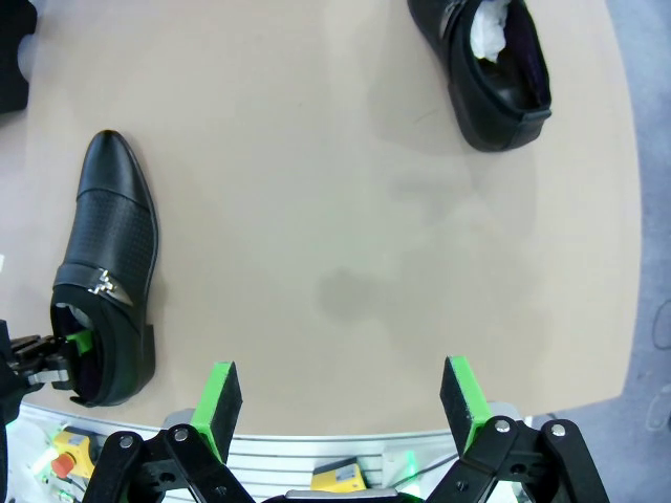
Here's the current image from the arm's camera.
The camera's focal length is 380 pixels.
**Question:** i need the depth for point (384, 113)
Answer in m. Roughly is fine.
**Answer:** About 0.34 m

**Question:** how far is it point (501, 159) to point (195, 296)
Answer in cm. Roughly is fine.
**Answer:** About 33 cm

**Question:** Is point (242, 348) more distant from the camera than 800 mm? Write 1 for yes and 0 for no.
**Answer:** 0

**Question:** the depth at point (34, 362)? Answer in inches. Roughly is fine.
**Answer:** About 9 in

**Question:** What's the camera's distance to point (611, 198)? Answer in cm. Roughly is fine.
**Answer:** About 33 cm

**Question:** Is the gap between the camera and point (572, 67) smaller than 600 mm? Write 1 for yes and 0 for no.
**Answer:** 1

